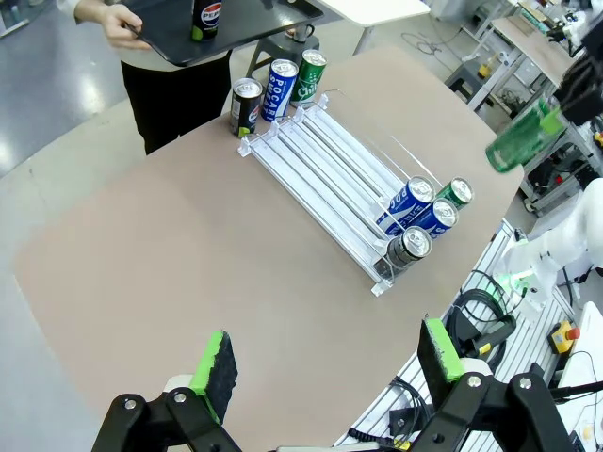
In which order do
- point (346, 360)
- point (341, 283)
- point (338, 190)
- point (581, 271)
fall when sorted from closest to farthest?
point (346, 360) < point (341, 283) < point (338, 190) < point (581, 271)

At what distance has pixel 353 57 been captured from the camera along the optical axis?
868 mm

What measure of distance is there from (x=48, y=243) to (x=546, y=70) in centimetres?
230.9

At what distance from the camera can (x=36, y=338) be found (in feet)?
3.50

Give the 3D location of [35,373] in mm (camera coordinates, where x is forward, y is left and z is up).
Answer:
(1008, 1092, -588)

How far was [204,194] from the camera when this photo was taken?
589 millimetres

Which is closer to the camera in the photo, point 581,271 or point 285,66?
point 285,66

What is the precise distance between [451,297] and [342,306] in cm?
24.2

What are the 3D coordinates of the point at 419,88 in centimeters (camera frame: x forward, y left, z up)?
(89.3, -34.6, 41.1)

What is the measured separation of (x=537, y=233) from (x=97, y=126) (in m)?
2.85

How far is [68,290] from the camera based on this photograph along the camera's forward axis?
46.1 centimetres

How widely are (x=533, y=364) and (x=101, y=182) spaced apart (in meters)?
1.86

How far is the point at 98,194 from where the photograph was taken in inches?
21.10

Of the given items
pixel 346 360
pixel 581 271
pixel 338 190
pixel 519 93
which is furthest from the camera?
pixel 519 93

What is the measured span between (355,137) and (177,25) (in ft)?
1.47

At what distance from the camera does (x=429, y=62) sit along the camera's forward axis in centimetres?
253.8

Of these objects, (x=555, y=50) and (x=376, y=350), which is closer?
(x=376, y=350)

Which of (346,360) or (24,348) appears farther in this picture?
(24,348)

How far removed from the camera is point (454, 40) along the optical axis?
9.543 feet

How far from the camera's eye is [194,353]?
0.48 metres

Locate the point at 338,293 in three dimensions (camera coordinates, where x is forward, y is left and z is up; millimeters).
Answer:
(579, -66, -108)

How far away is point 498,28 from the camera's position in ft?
4.84

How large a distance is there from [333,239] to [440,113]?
545 mm
